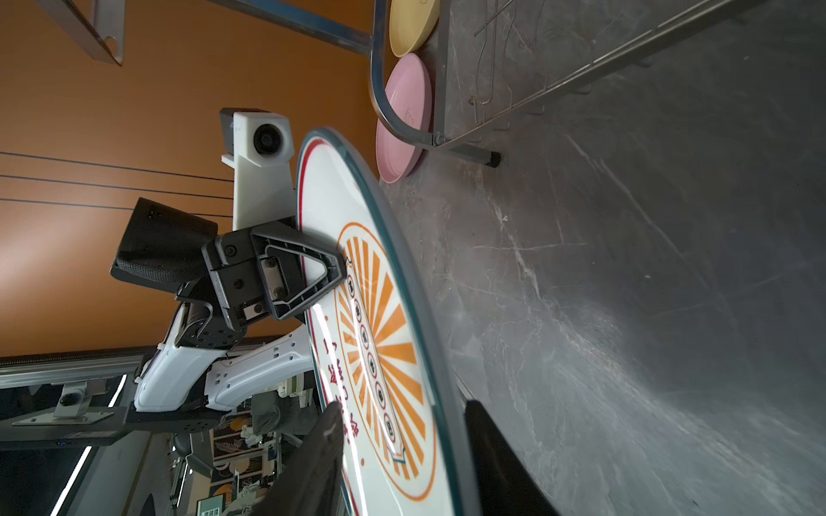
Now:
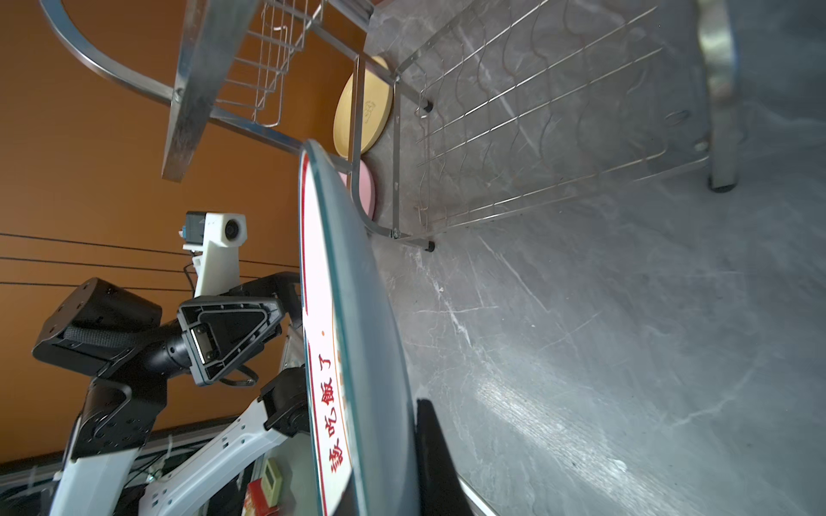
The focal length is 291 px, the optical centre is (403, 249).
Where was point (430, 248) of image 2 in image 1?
[493, 162]
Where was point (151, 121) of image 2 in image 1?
[203, 41]
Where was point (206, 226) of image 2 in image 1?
moved
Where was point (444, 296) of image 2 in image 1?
[508, 227]
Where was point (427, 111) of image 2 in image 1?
out of view
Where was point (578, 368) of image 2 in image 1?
[736, 359]
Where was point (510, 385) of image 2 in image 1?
[594, 360]
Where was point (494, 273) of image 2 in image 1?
[585, 192]
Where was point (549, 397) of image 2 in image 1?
[661, 392]
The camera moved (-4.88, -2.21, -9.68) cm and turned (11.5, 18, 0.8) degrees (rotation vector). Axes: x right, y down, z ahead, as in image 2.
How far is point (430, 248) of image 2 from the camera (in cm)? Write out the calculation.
Same point in image 1: (493, 162)
Lens distortion: small
Without the rotation = (493, 162) rotated by (-11.5, -18, -0.8) degrees = (396, 225)
Shift in x = 396 − 430 = -34 px
Pixels from centre = 396 − 403 = -7 px
Depth = (focal length × move right − pixels from centre × move ahead) / shift = (291 × (-4.88) − (-7) × (-9.68)) / (-34) = (-1420.08 − 67.76) / (-34) = -1487.84 / (-34) = 43.8 cm
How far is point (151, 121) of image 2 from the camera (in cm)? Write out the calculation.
Same point in image 1: (203, 41)
Lens distortion: small, but non-square pixels can throw off triangulation
Depth ≈ 53.6 cm
